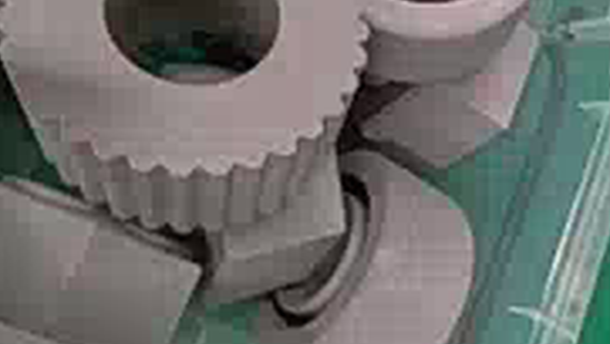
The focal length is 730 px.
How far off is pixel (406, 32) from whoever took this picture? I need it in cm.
25.9 centimeters

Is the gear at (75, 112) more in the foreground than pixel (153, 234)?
yep

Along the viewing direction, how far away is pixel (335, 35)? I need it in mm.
224 millimeters

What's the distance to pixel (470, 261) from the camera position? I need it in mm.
300 millimeters

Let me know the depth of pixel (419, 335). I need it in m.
0.294 meters

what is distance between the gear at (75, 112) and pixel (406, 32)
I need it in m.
0.114 meters

